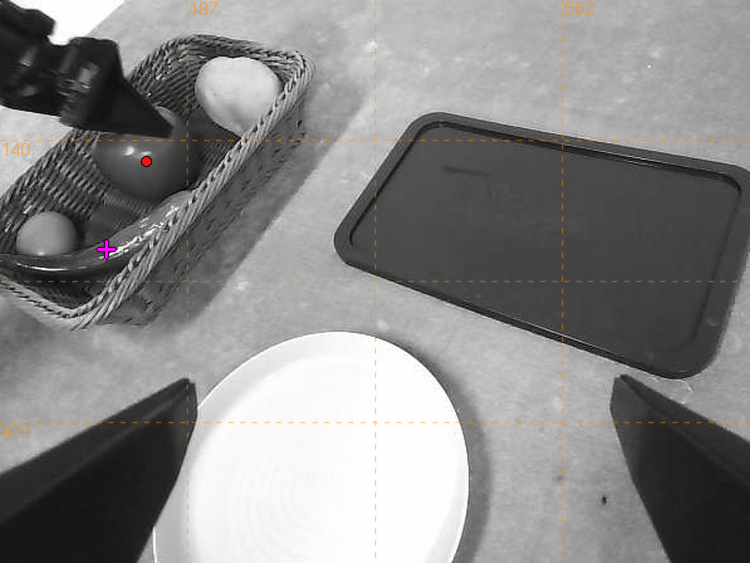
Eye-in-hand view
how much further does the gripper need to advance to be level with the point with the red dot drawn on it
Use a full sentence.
Ignoring sideways offset, the point with the red dot drawn on it is ahead of the fingertips along the tool axis by 0.359 m.
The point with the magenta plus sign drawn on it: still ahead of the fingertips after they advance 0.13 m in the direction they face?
Yes
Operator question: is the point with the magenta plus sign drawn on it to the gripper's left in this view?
Yes
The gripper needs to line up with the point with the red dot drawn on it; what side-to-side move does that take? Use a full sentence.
In the left-right direction, the point with the red dot drawn on it is displaced from the claw by 0.210 m left.
